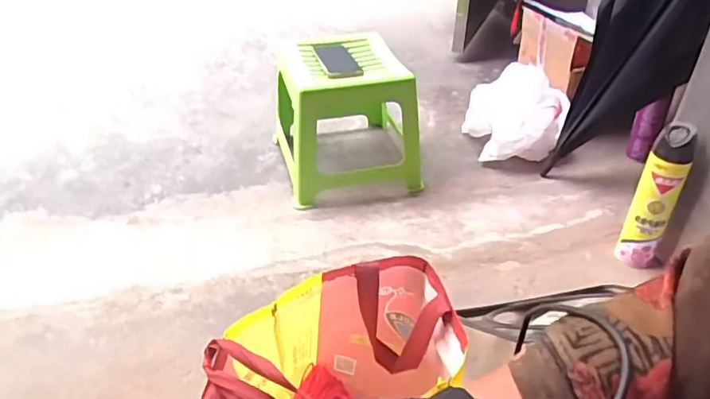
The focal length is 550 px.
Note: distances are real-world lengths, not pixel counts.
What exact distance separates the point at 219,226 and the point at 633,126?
945 mm

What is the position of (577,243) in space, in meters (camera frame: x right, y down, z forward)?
(0.431, 0.086, 1.073)

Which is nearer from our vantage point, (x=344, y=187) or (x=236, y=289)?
(x=236, y=289)

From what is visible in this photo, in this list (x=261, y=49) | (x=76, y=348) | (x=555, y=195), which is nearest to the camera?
(x=76, y=348)

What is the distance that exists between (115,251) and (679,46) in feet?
3.773

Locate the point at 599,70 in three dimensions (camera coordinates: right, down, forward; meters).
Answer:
(0.481, -0.254, 1.087)

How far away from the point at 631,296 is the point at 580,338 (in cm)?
4.5

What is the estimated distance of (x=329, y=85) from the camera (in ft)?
3.540

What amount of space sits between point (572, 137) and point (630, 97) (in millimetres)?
143

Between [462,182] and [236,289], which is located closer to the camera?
[236,289]

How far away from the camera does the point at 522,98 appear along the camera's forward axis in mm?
1305

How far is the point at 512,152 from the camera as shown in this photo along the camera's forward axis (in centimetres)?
127.6

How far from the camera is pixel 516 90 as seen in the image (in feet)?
4.300

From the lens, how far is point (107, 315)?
0.952 meters

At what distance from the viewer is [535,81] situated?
1294 mm

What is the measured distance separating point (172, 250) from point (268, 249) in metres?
0.202

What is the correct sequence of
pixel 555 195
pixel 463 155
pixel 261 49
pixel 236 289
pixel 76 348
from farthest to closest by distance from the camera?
pixel 261 49
pixel 463 155
pixel 555 195
pixel 236 289
pixel 76 348

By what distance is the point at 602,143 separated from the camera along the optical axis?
129.1 cm

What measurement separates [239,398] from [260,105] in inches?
45.50

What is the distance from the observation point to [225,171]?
52.45 inches

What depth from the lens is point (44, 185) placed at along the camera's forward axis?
4.256 ft

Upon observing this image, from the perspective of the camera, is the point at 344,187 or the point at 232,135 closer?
the point at 344,187

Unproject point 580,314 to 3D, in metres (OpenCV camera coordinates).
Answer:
(0.137, 0.070, 0.335)
